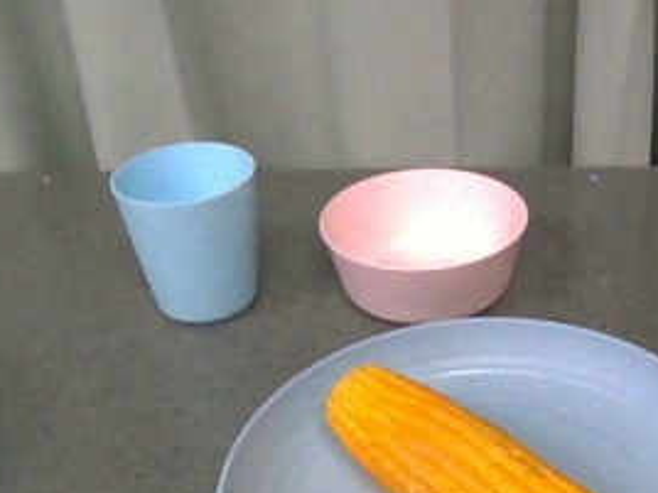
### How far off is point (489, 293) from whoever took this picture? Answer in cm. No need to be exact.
Maybe 54 centimeters.

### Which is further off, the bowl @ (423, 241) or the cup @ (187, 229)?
The bowl is further.

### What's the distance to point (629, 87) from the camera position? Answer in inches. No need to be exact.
Close to 26 inches.

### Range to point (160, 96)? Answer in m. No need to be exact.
That's 0.71 meters.

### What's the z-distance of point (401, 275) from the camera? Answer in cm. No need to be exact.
It's 52 centimeters away.

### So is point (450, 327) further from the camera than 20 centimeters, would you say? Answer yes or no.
Yes.

